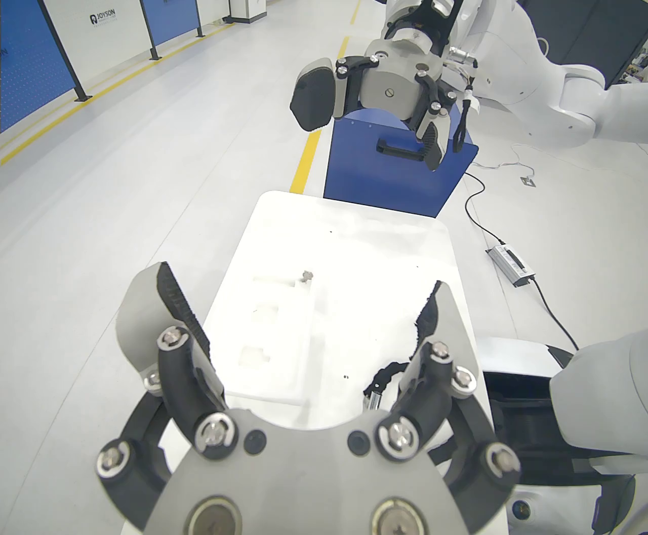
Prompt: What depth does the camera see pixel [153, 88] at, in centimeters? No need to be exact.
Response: approximately 262 cm

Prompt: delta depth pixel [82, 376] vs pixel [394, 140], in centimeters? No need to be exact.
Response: approximately 28 cm

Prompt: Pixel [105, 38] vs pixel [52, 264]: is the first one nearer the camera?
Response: no

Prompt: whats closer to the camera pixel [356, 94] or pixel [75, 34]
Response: pixel [356, 94]

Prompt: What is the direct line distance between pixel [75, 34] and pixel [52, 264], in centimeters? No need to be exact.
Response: approximately 273 cm

